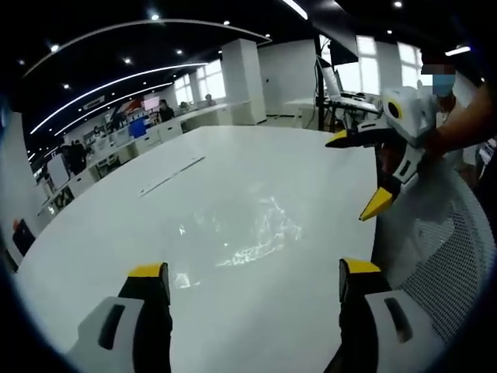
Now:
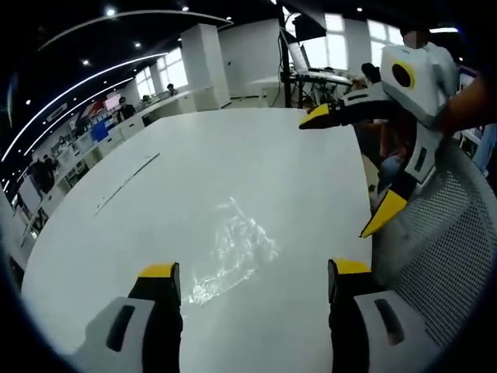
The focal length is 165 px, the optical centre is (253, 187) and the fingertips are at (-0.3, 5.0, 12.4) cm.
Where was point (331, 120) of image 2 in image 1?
[348, 142]
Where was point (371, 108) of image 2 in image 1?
[378, 132]
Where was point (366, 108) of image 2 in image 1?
[373, 134]
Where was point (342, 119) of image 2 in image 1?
[356, 141]
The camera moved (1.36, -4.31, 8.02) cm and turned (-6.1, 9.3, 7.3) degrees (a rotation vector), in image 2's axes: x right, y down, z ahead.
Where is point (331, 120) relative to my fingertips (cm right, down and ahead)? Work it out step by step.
In image 1: (348, 142)
Lens distortion: too large to triangulate
Depth ≈ 18.0 cm
Right of the camera ≈ 10.0 cm
Down from the camera ≈ -8.5 cm
From the fingertips = (right, down, depth) − fingertips = (10.0, -8.5, 18.0) − (-0.3, 5.0, 12.4) = (10.3, -13.5, 5.6) cm
Would closing now pinch that exact spot? no
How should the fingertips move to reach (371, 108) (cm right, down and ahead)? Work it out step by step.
In image 1: (378, 132)
Lens distortion: too large to triangulate
Depth ≈ 13.7 cm
Right of the camera ≈ 13.6 cm
Down from the camera ≈ -9.1 cm
From the fingertips = (right, down, depth) − fingertips = (13.6, -9.1, 13.7) − (-0.3, 5.0, 12.4) = (13.9, -14.1, 1.3) cm
Would closing now pinch that exact spot? no
